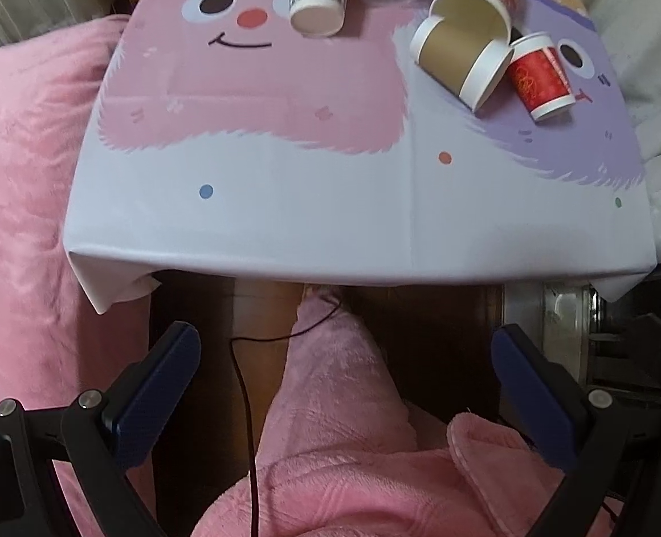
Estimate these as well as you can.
Comparing point (284,6) and point (97,64), the more distant object is point (97,64).
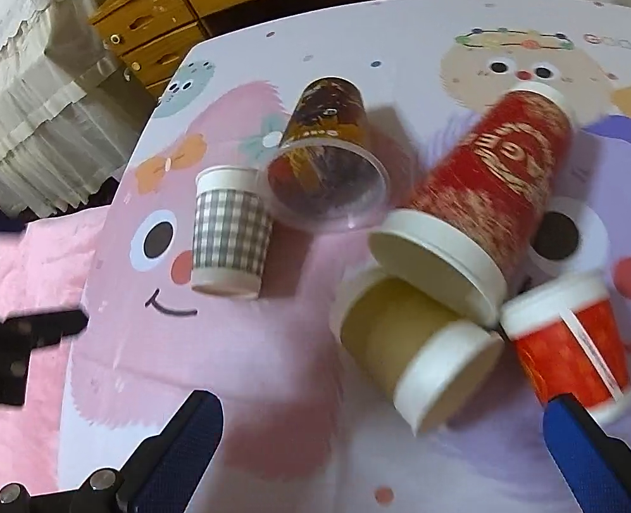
Comparing point (230,454) and point (368,51), the more distant object is point (368,51).
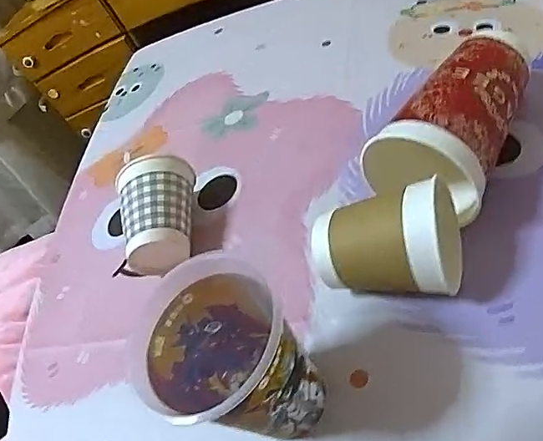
Comparing point (97,236) and point (470,389), the more distant object is point (97,236).
